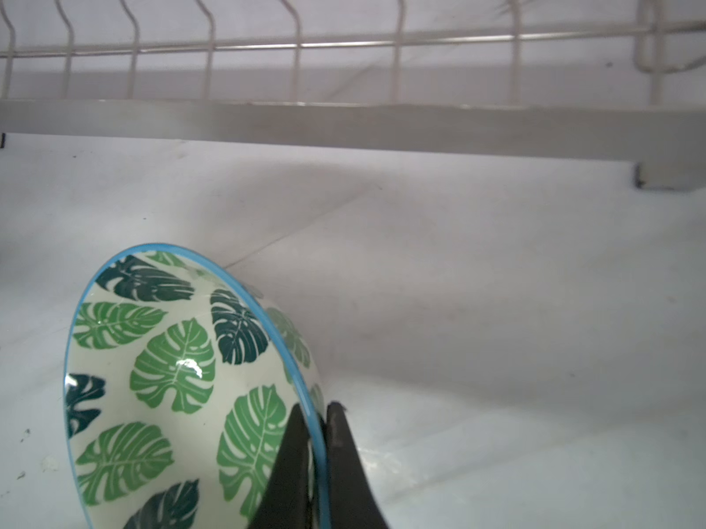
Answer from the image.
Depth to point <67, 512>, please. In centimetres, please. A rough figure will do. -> That's 16 centimetres.
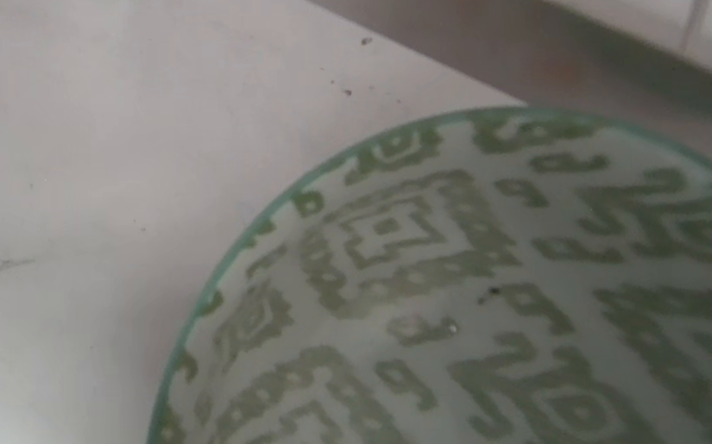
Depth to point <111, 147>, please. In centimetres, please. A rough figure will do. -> That's 14 centimetres.
